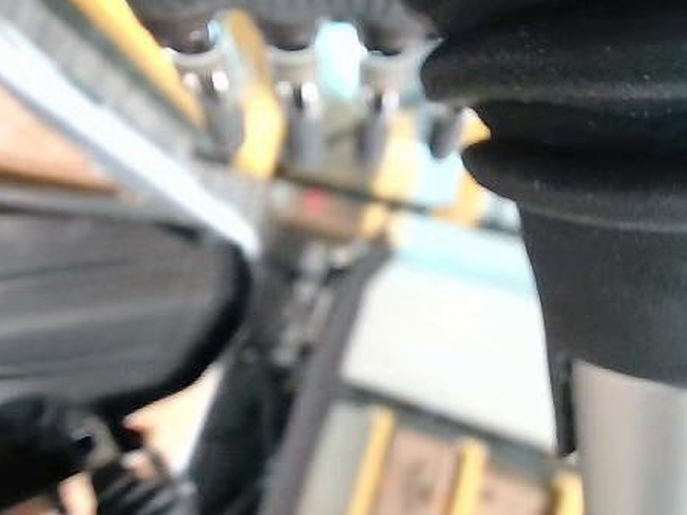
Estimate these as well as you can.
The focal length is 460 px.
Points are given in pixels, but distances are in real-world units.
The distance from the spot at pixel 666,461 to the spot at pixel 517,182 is 5.7 cm.
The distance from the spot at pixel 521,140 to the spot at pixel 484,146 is 0.7 cm.
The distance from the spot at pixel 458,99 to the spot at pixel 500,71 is 1.2 cm.
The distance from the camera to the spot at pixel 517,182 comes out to 6.9 cm.
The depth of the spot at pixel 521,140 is 7.0 cm.
